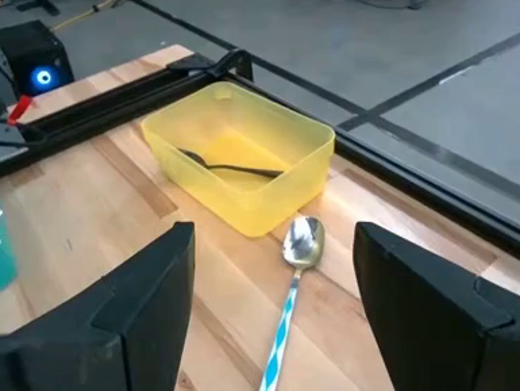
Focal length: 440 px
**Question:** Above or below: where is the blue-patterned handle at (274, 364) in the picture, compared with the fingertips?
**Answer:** below

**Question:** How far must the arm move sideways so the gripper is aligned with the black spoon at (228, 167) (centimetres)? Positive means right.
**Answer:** -2.8

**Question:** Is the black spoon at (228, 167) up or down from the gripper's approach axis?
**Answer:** down

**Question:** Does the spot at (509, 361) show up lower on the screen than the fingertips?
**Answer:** yes

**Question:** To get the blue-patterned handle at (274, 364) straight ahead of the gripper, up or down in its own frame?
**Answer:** down

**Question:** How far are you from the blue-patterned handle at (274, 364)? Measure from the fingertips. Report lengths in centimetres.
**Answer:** 23.7

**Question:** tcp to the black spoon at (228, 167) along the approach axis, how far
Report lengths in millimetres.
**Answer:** 379

